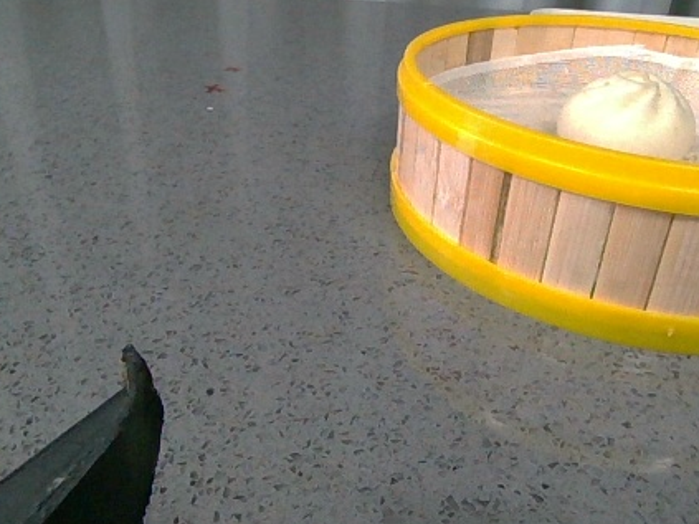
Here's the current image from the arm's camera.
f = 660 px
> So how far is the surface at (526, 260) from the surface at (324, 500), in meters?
About 0.11 meters
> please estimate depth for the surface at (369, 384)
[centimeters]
About 21 centimeters
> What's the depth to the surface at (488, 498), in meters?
About 0.17 meters
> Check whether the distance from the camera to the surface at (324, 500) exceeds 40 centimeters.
Nope
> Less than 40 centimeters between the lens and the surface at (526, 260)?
Yep
